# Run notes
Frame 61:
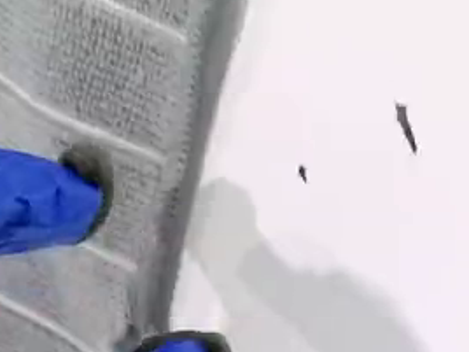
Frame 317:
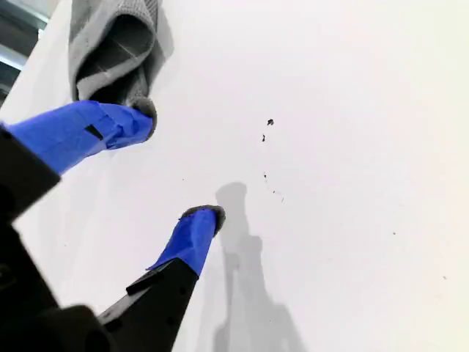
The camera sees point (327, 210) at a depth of 12.6 cm.
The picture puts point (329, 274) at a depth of 12.0 cm.
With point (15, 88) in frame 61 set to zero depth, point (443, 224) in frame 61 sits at -3.3 cm.
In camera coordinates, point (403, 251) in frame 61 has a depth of 14.4 cm.
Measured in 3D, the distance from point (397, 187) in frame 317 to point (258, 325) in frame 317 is 7.6 cm.
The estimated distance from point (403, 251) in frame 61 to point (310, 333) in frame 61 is 2.7 cm.
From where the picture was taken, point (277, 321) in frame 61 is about 15.9 cm away.
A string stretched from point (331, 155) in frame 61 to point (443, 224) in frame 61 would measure 2.4 cm.
